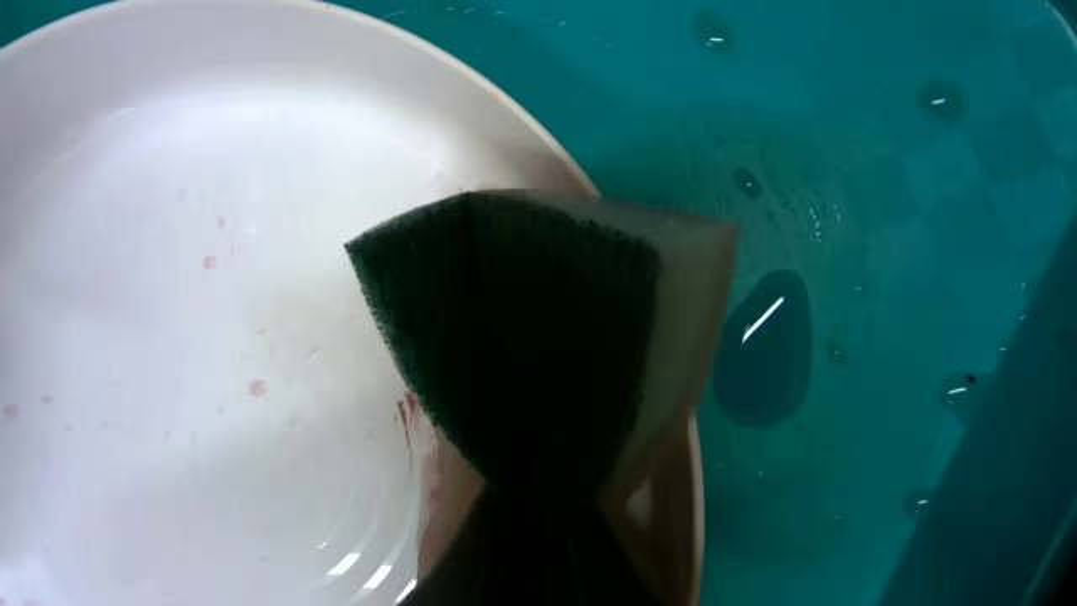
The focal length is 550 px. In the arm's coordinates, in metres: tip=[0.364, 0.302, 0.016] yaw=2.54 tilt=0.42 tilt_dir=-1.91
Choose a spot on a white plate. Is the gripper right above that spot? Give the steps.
White plate: at (229, 127)
Spot straight below the gripper: (542, 469)
Offset right in the picture ≈ -0.070 m
Offset up in the picture ≈ 0.072 m
Picture right, in the arm's axes = (cos(yaw), sin(yaw)) = (cos(2.54), sin(2.54)) = (-0.824, 0.566)
Picture up, in the arm's axes = (-sin(yaw), cos(yaw)) = (-0.566, -0.824)
Move = offset right * picture right + offset up * picture up = -0.070 * (-0.824, 0.566) + 0.072 * (-0.566, -0.824) = (0.017, -0.099) m
Goal = tip + move = (0.364, 0.302) + (0.017, -0.099) = (0.381, 0.203) m
Distance to move = sqrt(0.017^2 + (-0.099)^2) = 0.100 m
Lined up (within 0.02 m)? 0.100 >= 0.02, so no
